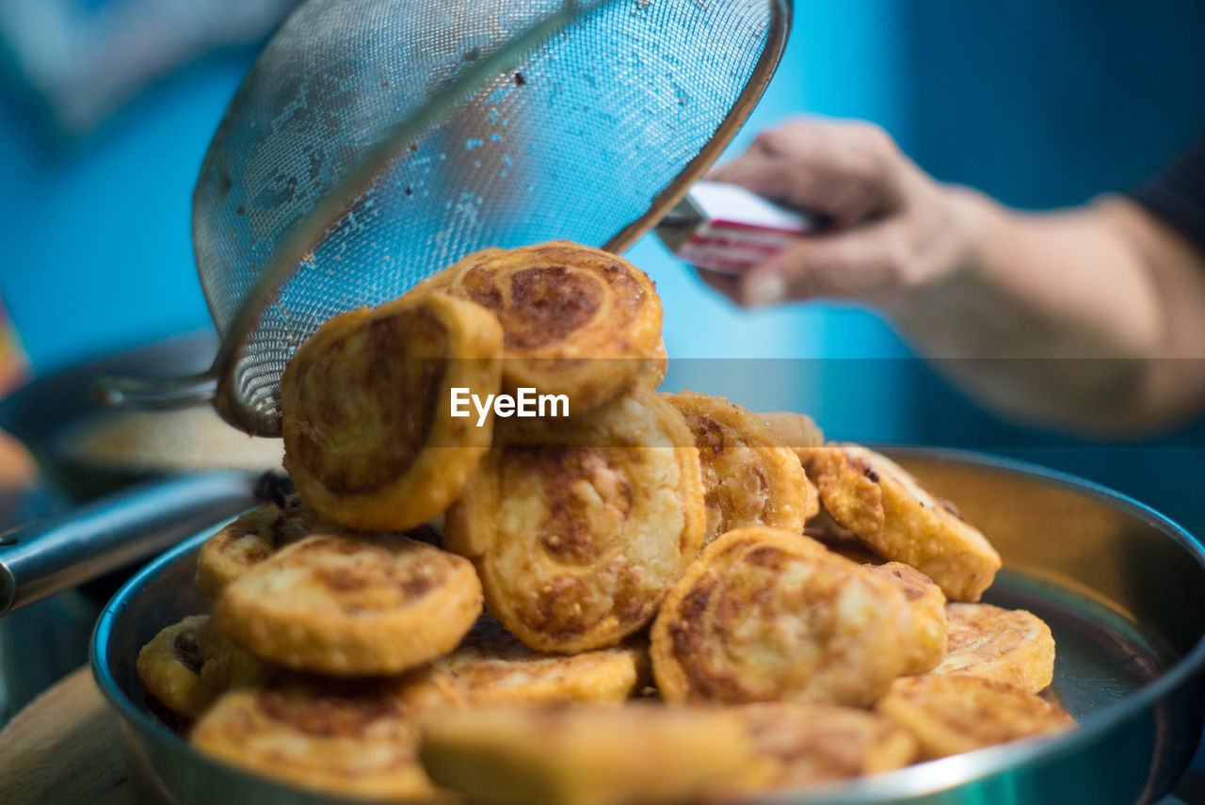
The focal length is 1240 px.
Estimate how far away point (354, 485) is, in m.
0.307
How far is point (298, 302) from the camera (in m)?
0.388
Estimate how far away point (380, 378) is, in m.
0.305
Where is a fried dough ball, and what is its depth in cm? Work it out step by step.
Pixel: (582, 523)
Opposite edges: (493, 615), (681, 417)
Size in the image = sqrt((681 - 493)^2 + (615 - 417)^2) = 273 px
Physical size: about 7.0 cm
Depth = focal length * physical size / size in the image = 1240 * 7.0 / 273 = 31.8 cm
